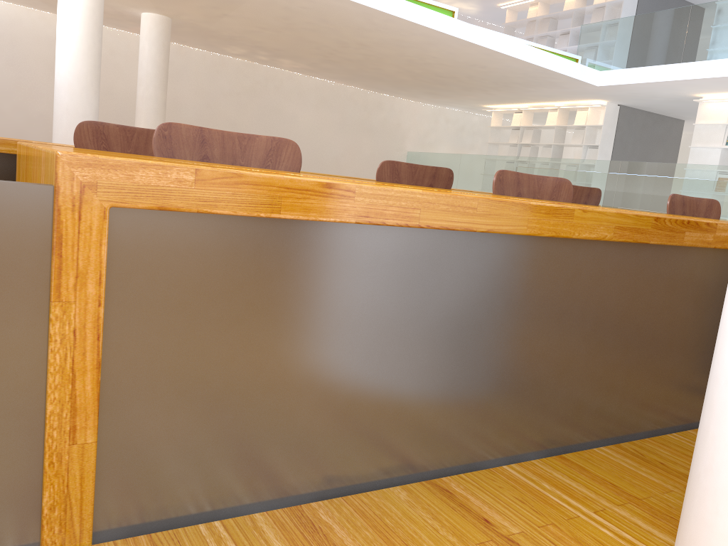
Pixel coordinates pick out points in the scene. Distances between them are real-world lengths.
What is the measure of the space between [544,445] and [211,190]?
0.70 metres

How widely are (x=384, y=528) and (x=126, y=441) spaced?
0.32 meters

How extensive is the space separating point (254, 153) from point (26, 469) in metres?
1.12

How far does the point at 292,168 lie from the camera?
1685mm

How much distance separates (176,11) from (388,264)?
923 centimetres

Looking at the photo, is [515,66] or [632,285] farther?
[515,66]

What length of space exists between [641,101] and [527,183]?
933 cm

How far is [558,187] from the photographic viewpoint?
7.47ft

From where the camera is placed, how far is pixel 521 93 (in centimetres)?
1089

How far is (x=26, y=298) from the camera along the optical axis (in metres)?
0.61

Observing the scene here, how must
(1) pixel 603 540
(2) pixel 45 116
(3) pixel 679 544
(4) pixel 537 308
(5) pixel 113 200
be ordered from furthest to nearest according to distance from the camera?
(2) pixel 45 116 > (4) pixel 537 308 > (1) pixel 603 540 > (3) pixel 679 544 > (5) pixel 113 200

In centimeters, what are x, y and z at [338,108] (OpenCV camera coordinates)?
(-52, -332, 1272)

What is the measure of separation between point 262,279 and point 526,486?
1.66 feet

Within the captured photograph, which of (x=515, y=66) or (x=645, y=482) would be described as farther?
(x=515, y=66)

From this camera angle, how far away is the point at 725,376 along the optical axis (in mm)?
672

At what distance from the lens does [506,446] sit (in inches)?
39.2

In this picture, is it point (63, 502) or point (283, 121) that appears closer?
point (63, 502)

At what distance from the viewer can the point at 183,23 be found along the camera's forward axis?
374 inches

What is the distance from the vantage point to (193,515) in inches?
29.2

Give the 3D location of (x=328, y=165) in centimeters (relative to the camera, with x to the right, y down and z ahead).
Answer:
(-73, -219, 1285)

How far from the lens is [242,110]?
462 inches

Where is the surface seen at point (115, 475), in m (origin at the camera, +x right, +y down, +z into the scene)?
(-0.27, 0.22, 0.68)

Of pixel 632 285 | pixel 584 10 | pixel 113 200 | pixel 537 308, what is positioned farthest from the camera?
pixel 584 10
